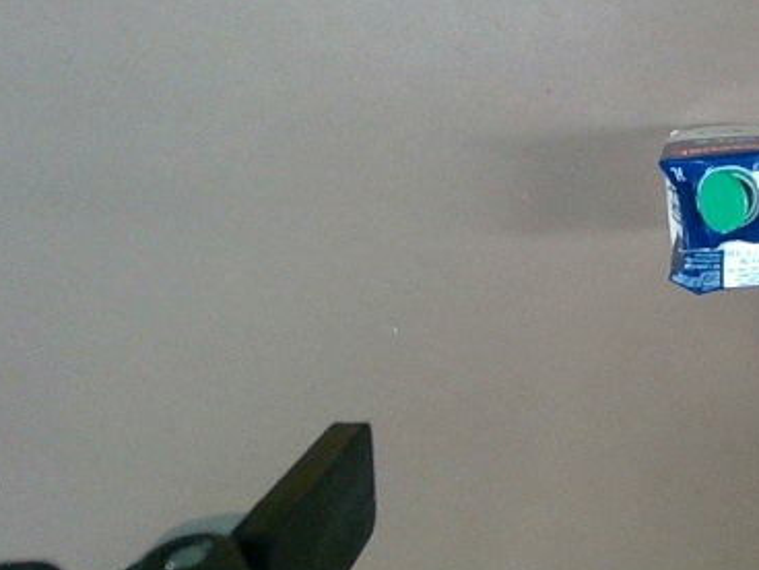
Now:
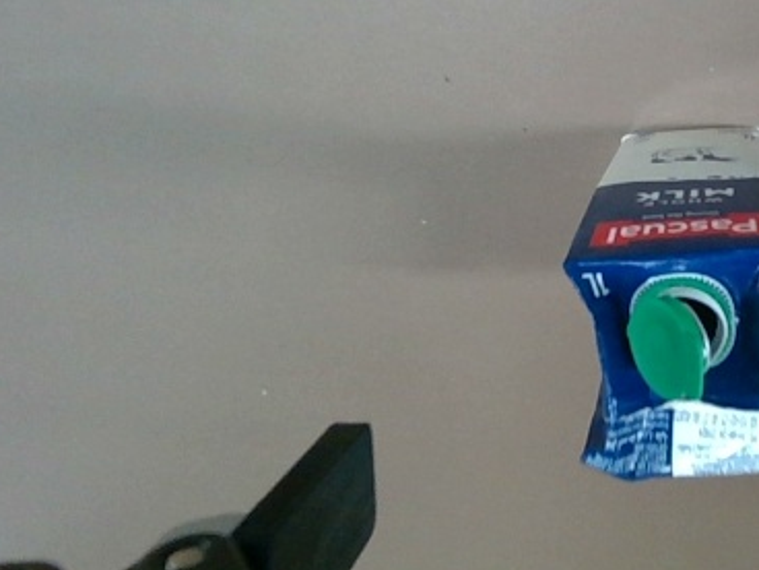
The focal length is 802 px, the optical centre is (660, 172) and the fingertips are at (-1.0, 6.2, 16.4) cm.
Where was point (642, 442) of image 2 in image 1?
[705, 270]
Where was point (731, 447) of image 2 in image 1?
out of view
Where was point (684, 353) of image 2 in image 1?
[733, 202]
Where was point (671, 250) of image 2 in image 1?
[721, 157]
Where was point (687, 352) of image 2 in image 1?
[735, 201]
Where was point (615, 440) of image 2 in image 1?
[690, 264]
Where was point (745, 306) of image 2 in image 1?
out of view
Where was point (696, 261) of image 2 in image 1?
[736, 161]
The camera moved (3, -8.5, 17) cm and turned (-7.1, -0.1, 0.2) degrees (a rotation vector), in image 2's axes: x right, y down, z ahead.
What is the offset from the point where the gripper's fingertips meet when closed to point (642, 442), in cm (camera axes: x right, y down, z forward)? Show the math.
Same point in image 1: (705, 270)
Lens distortion: small
With the camera's turn undone = (705, 270) rotated by (7.1, 0.1, -0.2) degrees = (706, 170)
Disparity in y = 170 - 442 = -272 px
Pixels from centre = 170 - 172 = -2 px
Depth = (focal length · move down - pixels from centre · move ahead) / disparity = (802 · (-8.5) - (-2) · 17) / (-272) = (-6817 - (-34)) / (-272) = -6783 / (-272) = 24.9 cm
Right of the camera = (x - centre x) · depth / focal length = (642 - 660) · 24.9 / 802 = -0.6 cm
Down from the camera = (y - centre y) · depth / focal length = (442 - 172) · 24.9 / 802 = 8.4 cm
From the fingertips = (right, down, depth) - fingertips = (-0.6, 8.4, 24.9) - (-1.0, 6.2, 16.4) = (0.4, 2.2, 8.5) cm
Between the fingers? no
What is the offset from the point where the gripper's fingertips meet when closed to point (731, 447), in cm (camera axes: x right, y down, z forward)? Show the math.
Same point in image 1: out of view, so can't triangulate
Estimated depth ≈ 24.5 cm
Right of the camera = (x - centre x) · depth / focal length = (731 - 660) · 24.5 / 802 = 2.2 cm
Down from the camera = (y - centre y) · depth / focal length = (447 - 172) · 24.5 / 802 = 8.4 cm
From the fingertips = (right, down, depth) - fingertips = (2.2, 8.4, 24.5) - (-1.0, 6.2, 16.4) = (3.2, 2.2, 8.1) cm
Between the fingers? no
